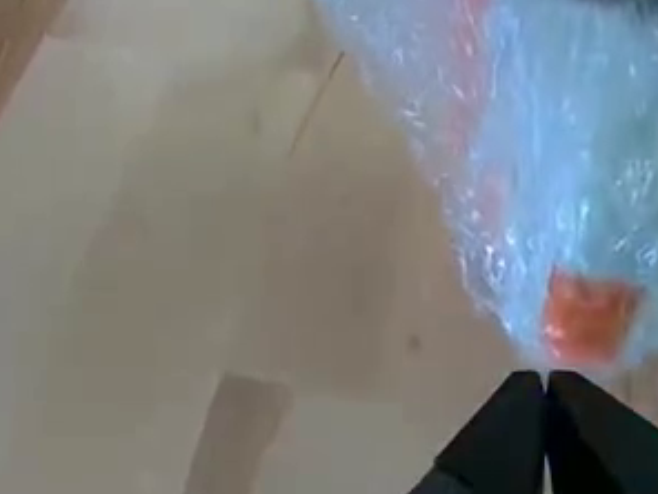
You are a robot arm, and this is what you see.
The camera's distance to the spot at 361,141 is greater than its distance to the spot at 474,312 by 3.1 centimetres.
In this image, the depth of the spot at 283,334 is roughly 20.6 centimetres.
Measured from the camera, the farther of the spot at 65,139 and the spot at 247,339 is the spot at 65,139.
The spot at 247,172 is farther from the camera than the spot at 276,488 by 4.6 centimetres.
The direct distance between the spot at 474,312 and the spot at 247,172 works out to 8.3 centimetres.
